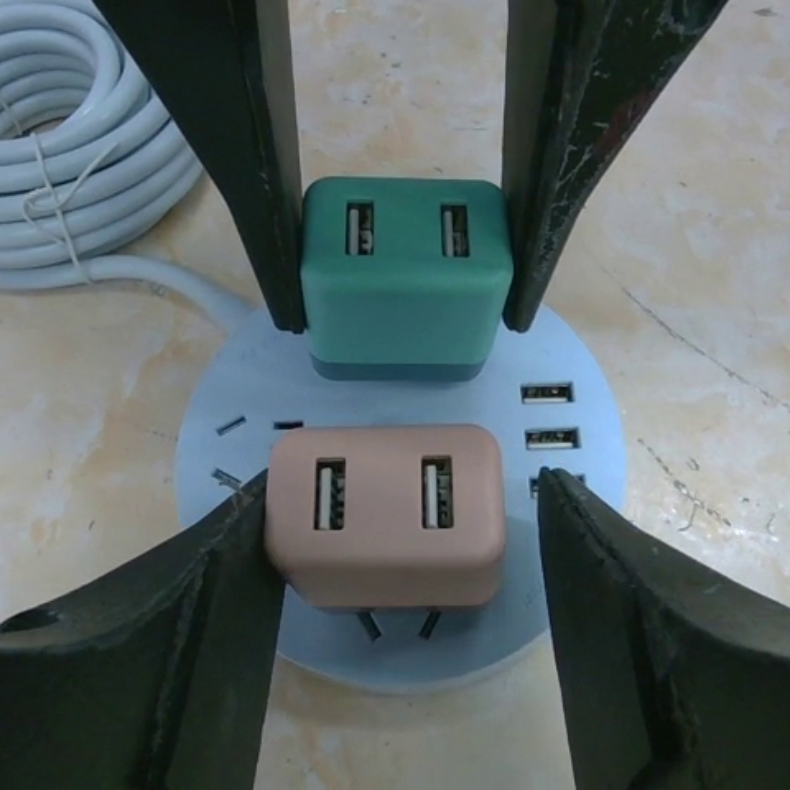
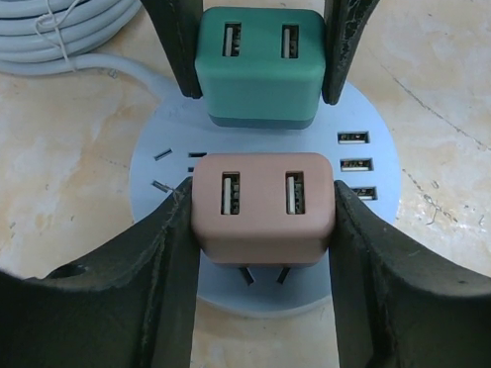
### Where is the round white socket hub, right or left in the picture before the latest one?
left

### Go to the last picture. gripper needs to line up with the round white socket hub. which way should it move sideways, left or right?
right

